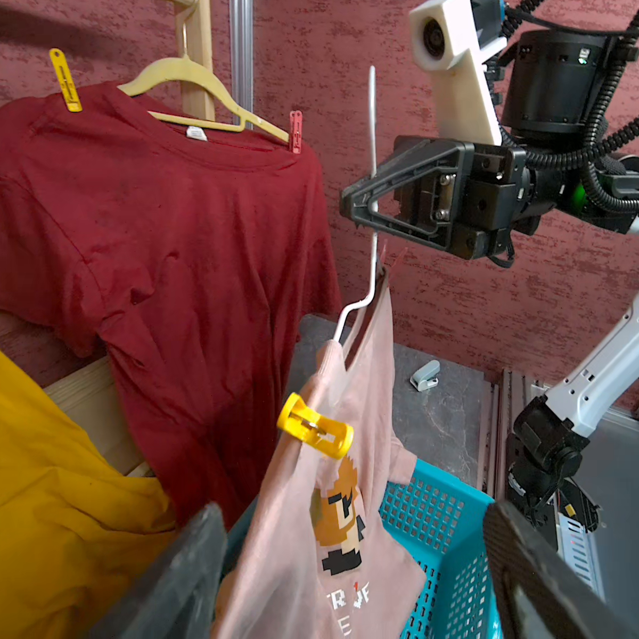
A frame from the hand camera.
TCP approach distance the yellow clothespin at (300, 420)	5 cm
hand lateral shift for the yellow clothespin at (300, 420)	left 2 cm
